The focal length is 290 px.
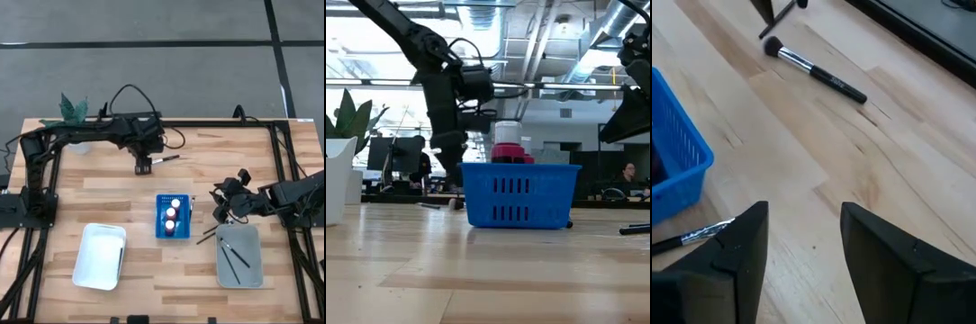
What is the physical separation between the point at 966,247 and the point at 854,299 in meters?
0.10

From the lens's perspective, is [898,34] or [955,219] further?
[898,34]

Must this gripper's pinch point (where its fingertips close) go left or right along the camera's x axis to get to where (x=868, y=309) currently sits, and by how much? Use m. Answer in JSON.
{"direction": "right", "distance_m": 0.018}

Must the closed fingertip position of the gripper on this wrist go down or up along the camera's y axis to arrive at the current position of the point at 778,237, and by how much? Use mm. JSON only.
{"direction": "down", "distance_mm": 37}

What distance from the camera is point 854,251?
93mm

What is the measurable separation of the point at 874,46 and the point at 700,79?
0.740 ft

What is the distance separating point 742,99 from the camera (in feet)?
0.97

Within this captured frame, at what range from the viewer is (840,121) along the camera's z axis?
0.30 metres

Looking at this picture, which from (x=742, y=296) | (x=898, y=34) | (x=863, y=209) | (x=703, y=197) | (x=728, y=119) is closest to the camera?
(x=742, y=296)

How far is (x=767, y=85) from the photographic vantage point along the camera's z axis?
315 millimetres

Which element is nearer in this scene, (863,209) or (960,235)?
(863,209)

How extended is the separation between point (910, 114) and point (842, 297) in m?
0.20

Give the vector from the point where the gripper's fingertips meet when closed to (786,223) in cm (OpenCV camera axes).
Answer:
(-1.9, 2.8, 11.6)

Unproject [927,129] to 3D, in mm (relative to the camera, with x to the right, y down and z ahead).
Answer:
(114, -33, 314)

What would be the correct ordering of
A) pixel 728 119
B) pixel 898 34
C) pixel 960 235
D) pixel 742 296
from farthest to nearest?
1. pixel 898 34
2. pixel 728 119
3. pixel 960 235
4. pixel 742 296

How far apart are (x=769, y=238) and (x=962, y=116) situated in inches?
9.83

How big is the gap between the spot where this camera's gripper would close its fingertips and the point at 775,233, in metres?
0.12

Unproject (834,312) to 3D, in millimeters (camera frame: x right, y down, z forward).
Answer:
(13, 99, 195)

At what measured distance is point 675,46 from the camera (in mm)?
329

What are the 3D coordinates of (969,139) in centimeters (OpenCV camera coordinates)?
(15.5, -2.3, 31.5)

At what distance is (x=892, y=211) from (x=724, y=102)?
0.620ft

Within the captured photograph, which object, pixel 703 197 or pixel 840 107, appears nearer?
pixel 703 197

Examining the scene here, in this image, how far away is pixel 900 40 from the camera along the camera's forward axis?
40.9 centimetres

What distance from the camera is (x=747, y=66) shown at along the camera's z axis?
1.079 ft

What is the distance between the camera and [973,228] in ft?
0.83

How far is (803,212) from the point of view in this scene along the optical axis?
0.769 ft

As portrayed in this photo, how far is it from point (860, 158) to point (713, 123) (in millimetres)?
142
